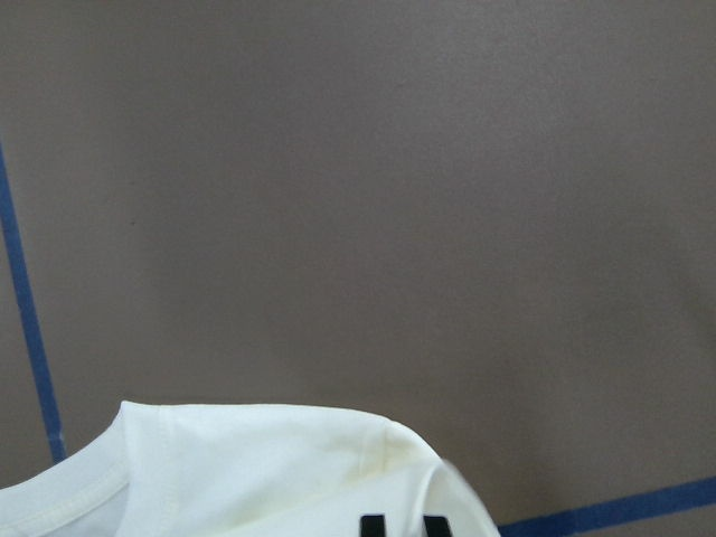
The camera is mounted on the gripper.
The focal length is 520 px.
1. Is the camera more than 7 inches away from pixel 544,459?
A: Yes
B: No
A: Yes
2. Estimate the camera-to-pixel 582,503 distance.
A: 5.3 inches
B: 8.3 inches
B: 8.3 inches
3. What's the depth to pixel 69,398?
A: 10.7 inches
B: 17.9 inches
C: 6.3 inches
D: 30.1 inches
A: 10.7 inches
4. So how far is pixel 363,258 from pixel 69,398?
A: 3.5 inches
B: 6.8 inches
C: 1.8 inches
B: 6.8 inches
